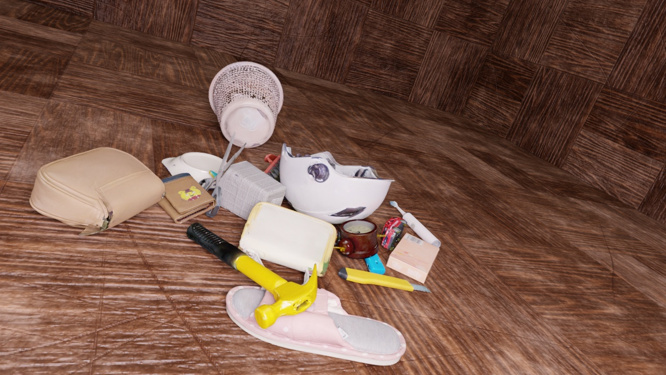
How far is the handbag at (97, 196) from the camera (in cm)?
80.3
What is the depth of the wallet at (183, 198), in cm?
91.9
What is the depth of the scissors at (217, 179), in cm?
94.7
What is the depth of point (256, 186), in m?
0.944
